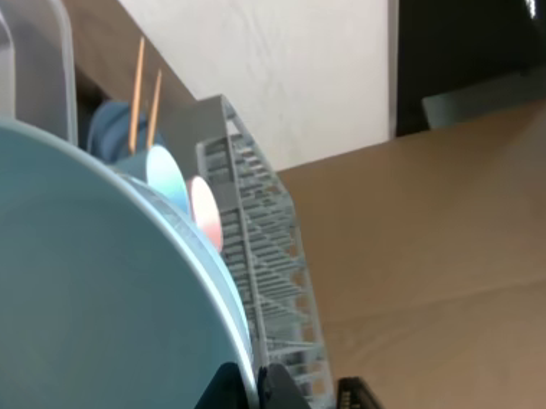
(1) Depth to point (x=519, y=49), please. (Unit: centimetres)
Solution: Approx. 97.4 cm.
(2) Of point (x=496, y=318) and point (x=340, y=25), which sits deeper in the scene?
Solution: Point (x=496, y=318).
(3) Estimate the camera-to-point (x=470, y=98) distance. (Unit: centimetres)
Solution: Approx. 111.0 cm.
